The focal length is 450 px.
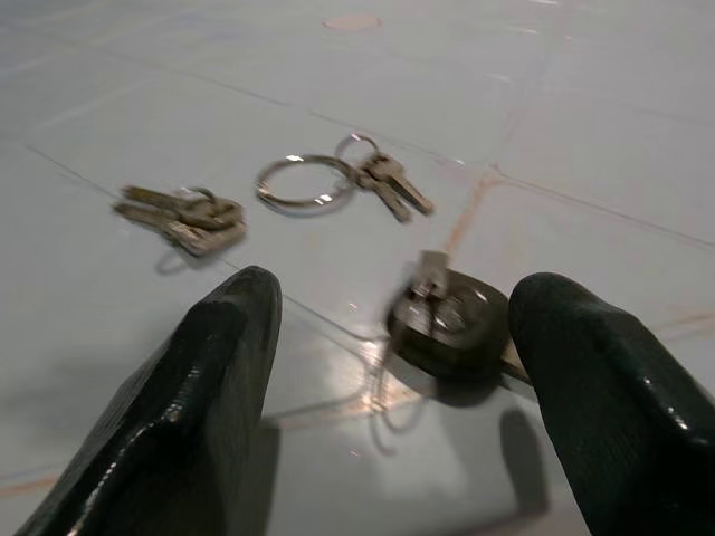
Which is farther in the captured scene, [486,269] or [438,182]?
[438,182]

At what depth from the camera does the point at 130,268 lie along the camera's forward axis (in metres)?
0.15

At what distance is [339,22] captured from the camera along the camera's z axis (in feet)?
1.20

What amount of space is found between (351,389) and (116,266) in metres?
0.09

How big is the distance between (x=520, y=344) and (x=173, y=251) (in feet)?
0.37

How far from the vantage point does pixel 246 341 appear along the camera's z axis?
0.07m

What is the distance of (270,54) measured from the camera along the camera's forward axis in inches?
12.33

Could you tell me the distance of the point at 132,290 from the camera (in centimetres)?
14.0

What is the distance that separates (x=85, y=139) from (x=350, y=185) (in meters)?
0.14

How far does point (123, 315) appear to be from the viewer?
13.3 centimetres

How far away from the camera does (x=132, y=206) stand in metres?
0.17

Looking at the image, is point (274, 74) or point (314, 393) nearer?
point (314, 393)

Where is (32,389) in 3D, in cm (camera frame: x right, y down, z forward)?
(-8.2, 3.2, 11.4)

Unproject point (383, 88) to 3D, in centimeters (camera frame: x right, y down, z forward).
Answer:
(1.6, -9.9, 25.8)

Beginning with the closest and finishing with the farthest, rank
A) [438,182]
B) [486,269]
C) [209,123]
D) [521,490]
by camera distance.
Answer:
[521,490]
[486,269]
[438,182]
[209,123]

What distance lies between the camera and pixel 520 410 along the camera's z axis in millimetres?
106

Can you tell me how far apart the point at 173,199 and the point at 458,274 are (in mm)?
111

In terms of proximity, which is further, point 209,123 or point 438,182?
point 209,123

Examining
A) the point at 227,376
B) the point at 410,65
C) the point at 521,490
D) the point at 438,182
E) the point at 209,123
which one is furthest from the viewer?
the point at 410,65

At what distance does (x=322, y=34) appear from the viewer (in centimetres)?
34.6

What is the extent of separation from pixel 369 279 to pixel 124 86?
0.23 metres

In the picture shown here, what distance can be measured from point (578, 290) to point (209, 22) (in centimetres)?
39.5

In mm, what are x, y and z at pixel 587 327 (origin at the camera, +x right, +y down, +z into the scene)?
(37, 11, 73)
